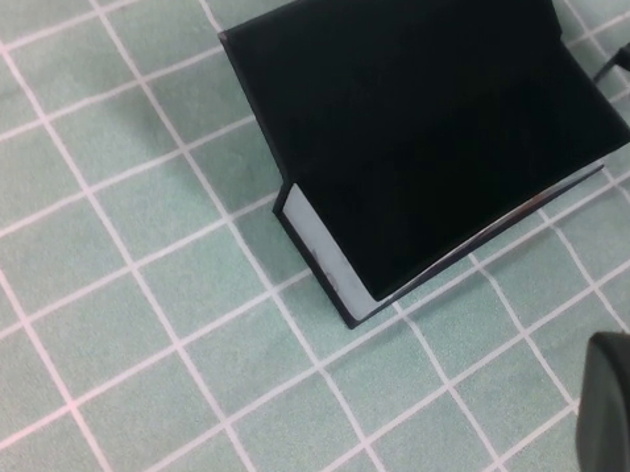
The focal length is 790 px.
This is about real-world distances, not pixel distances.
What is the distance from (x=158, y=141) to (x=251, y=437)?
140 mm

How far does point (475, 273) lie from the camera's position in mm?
380

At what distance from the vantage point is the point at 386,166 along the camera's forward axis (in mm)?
338

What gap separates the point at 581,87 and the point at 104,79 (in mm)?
228

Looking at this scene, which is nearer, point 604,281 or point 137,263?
point 137,263

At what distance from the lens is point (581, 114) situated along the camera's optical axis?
0.38 m

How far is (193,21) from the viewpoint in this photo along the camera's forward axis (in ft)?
1.30

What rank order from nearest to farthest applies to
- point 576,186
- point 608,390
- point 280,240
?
1. point 608,390
2. point 280,240
3. point 576,186

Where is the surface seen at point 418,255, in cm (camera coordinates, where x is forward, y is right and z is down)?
(32.5, 4.2, 0.8)

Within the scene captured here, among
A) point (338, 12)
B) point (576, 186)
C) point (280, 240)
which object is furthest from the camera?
point (576, 186)

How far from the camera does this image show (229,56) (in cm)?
30.7

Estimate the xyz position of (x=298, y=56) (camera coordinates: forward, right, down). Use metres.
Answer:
(0.318, -0.007, -0.072)

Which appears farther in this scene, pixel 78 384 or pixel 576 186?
pixel 576 186

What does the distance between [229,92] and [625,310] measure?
0.22 meters

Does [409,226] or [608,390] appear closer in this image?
[608,390]

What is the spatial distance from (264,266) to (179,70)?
0.10 m

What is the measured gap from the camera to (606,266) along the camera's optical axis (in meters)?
0.40

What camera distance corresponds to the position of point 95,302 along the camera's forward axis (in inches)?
13.41

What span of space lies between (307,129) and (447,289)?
0.354 feet

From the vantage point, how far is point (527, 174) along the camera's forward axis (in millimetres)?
356

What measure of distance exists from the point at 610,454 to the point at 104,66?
34.2 cm

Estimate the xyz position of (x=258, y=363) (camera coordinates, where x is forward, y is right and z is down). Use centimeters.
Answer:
(34.6, -2.4, 5.5)

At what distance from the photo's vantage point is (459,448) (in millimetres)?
351
